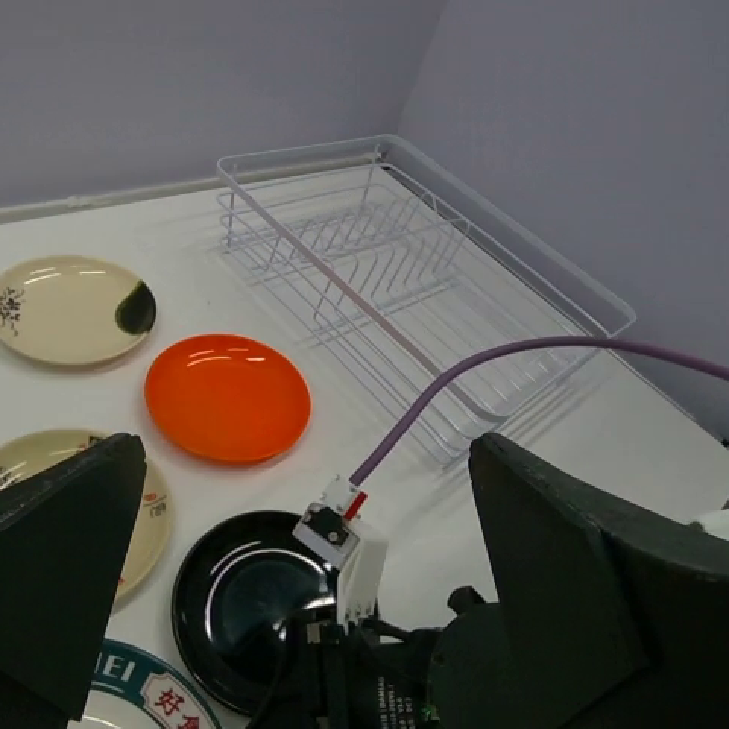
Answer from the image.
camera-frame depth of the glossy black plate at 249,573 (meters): 0.437
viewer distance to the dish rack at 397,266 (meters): 0.791
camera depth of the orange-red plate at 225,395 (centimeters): 54.9
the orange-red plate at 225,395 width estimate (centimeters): 14.8
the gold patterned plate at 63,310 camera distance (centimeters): 56.2
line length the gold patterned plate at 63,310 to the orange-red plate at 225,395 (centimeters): 17.7
